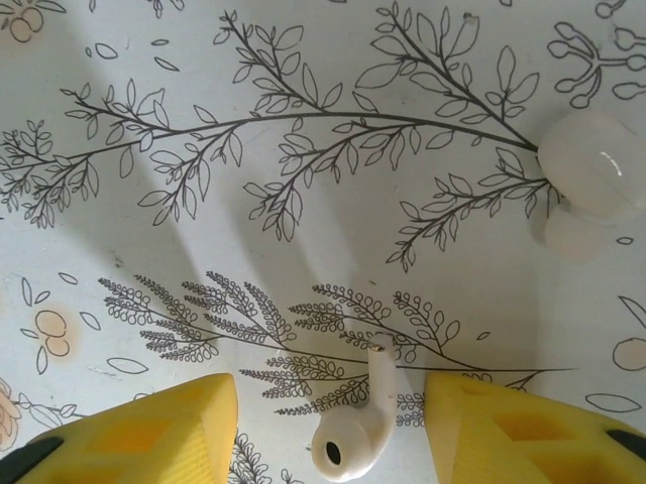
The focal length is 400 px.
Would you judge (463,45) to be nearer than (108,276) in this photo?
Yes

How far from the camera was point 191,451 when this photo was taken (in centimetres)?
6.5

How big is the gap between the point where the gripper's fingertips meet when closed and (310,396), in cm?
0.7

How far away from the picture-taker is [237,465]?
0.345ft

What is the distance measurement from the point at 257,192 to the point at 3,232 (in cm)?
6.8

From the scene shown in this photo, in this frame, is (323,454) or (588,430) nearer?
(588,430)

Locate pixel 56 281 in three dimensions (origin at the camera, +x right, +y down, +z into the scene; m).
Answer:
(-0.069, 0.010, 0.100)

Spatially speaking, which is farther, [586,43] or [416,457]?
[416,457]

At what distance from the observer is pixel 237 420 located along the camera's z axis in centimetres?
9.4

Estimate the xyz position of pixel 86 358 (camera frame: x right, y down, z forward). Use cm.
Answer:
(-6.4, 3.1, 10.4)

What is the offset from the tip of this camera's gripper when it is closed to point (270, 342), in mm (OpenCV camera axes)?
(-15, -11, 2)

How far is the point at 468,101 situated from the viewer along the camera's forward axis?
7.7cm

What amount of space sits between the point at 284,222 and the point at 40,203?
0.061 metres

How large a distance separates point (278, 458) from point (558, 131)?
0.328 feet

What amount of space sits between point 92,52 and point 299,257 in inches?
2.51

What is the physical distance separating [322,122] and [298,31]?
0.018 m

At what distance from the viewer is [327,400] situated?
9.7 centimetres

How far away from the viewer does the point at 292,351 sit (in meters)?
0.095

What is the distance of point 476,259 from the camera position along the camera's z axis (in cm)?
8.4

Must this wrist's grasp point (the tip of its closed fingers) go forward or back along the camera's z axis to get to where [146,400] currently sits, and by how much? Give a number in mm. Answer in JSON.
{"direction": "back", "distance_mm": 17}

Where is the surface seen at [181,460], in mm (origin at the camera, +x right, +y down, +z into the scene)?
(-22, 34, 61)

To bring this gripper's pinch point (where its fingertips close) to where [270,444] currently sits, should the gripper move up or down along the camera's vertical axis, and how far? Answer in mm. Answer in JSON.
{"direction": "down", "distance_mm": 17}

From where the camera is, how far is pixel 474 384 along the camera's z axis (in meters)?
0.082

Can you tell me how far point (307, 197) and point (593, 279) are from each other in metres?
0.063

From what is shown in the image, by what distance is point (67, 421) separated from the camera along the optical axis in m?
0.110
